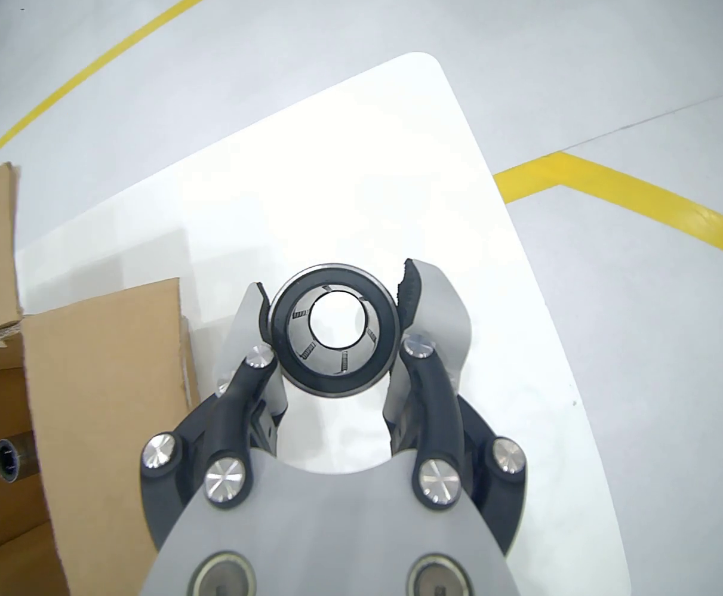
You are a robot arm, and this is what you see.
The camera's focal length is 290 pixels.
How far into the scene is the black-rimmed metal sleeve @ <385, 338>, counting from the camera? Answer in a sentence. The photo places the black-rimmed metal sleeve @ <385, 338> at a depth of 100mm.
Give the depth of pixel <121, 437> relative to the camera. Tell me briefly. Measured from the camera, pixel <121, 437> is 147mm away.
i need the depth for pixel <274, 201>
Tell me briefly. The z-distance from the camera to pixel <274, 201> is 310mm.
